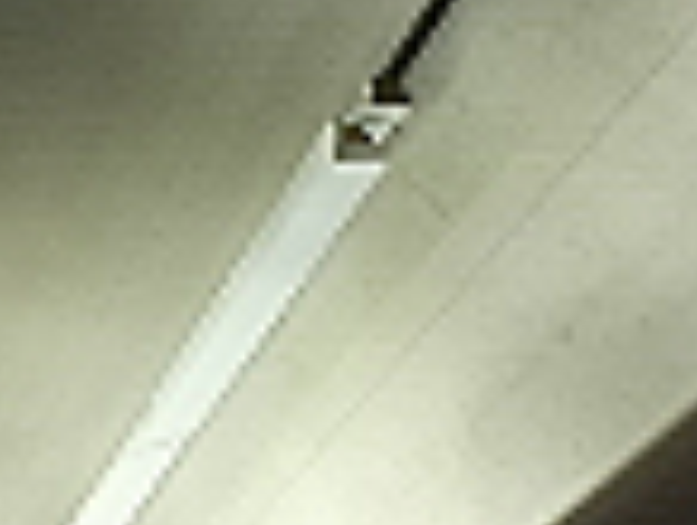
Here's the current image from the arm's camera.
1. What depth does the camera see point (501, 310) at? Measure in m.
About 0.800 m.
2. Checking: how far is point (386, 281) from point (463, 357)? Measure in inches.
About 4.1 in.
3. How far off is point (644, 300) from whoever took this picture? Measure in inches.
About 28.1 in.
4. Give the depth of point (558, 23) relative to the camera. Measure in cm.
About 67.6 cm.
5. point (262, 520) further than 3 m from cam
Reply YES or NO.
NO.
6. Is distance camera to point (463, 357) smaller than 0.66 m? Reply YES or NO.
NO.
